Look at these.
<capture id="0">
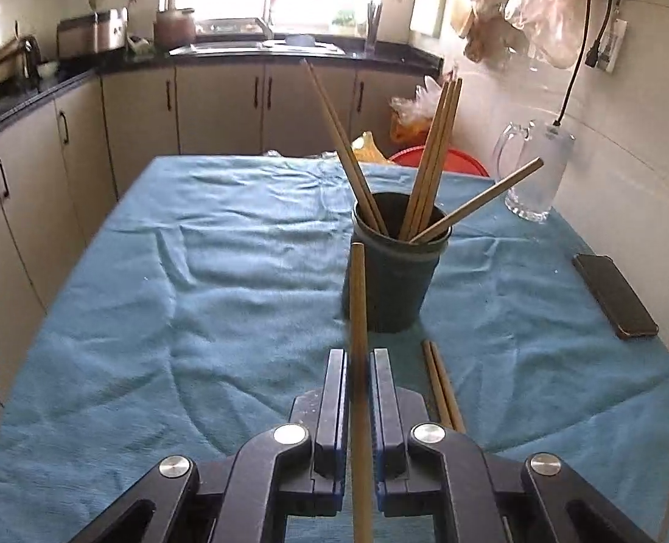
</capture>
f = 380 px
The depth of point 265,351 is 302 millimeters.
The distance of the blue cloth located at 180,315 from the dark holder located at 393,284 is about 191 millimeters.
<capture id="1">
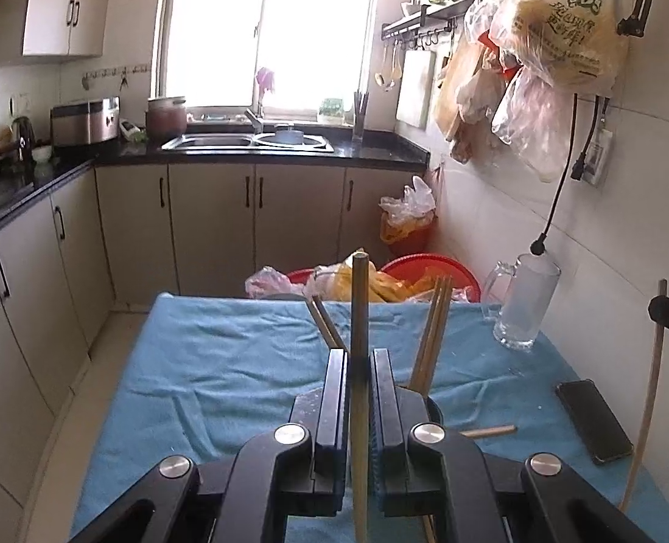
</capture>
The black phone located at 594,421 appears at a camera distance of 422 millimeters.
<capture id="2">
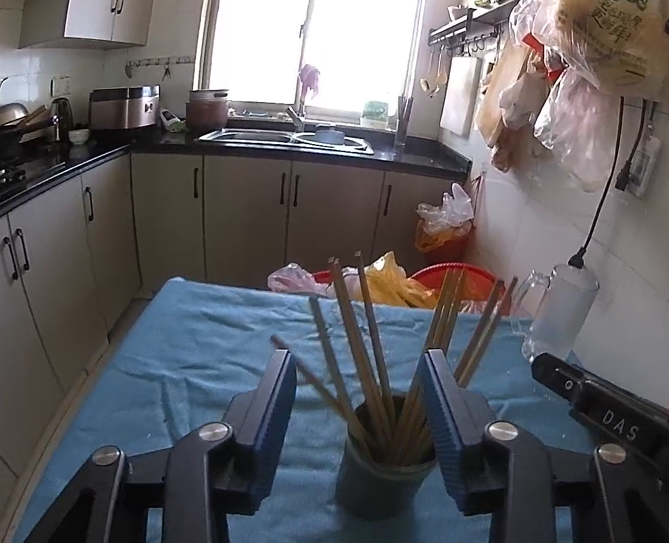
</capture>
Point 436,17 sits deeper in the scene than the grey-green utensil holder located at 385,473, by 1316 millimeters.
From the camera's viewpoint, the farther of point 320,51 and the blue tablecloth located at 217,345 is point 320,51.
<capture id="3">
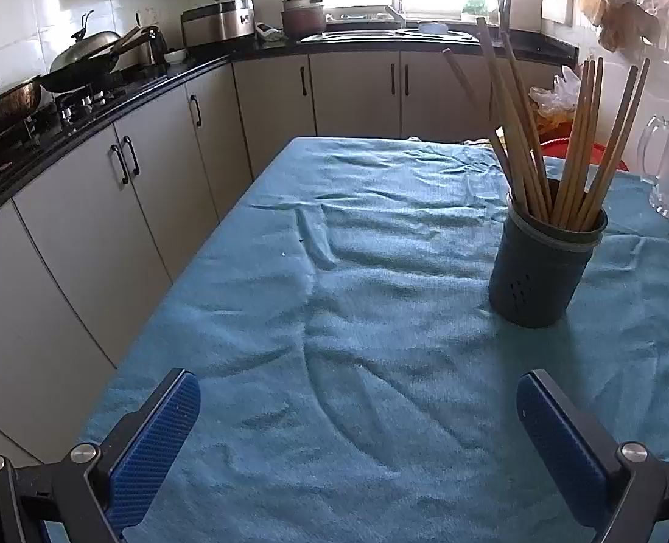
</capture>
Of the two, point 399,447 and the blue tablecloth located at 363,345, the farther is the blue tablecloth located at 363,345.
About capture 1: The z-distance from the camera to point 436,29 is 1265 millimeters.
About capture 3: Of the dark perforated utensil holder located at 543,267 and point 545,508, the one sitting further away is the dark perforated utensil holder located at 543,267.
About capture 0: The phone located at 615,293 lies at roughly 396 millimeters from the camera.
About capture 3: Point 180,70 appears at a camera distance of 1191 millimeters.
